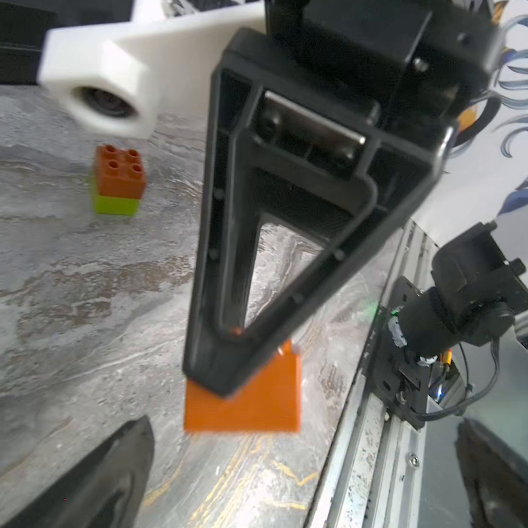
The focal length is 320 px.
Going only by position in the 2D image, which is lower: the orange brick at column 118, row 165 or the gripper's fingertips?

In the 2D image, the gripper's fingertips appear lower than the orange brick at column 118, row 165.

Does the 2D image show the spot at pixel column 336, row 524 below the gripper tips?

Yes.

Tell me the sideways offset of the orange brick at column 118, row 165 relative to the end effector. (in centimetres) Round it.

14 centimetres left, approximately.

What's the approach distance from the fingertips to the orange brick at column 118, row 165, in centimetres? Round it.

Looks like 18 centimetres.

